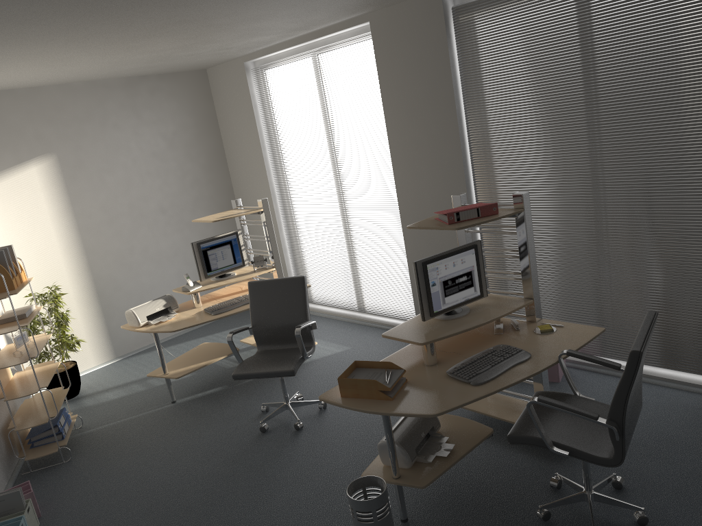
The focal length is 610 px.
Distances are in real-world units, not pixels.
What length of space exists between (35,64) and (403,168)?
3095mm

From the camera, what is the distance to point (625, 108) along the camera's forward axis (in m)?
3.98

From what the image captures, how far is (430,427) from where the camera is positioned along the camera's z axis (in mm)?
3566

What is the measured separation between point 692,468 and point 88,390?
17.3 feet

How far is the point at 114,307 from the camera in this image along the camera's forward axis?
6740mm

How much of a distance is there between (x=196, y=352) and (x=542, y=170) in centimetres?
350

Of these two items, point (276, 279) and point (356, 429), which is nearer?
point (356, 429)

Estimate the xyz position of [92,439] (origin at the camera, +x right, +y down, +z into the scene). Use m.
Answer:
(-2.13, 1.45, 5.01)

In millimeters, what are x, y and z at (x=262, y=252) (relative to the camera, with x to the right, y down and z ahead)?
(-1099, -133, 7588)

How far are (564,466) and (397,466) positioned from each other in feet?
3.48

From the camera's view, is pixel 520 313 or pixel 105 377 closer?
pixel 520 313

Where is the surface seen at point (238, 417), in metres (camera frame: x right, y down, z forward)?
(-0.92, 1.25, 4.93)

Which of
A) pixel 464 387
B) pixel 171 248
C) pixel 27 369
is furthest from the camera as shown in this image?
pixel 171 248

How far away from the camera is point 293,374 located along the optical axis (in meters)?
4.33

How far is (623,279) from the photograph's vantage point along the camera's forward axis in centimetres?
434

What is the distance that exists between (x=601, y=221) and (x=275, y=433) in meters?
2.85

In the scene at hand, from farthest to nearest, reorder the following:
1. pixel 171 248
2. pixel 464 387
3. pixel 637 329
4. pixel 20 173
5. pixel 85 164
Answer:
pixel 171 248 → pixel 85 164 → pixel 20 173 → pixel 637 329 → pixel 464 387

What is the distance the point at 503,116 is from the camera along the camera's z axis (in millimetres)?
4653

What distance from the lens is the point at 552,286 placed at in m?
4.78

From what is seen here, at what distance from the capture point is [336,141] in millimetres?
6096

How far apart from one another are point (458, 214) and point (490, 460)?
5.06 feet

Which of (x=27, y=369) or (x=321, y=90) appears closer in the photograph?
(x=27, y=369)

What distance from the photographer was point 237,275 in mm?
5847
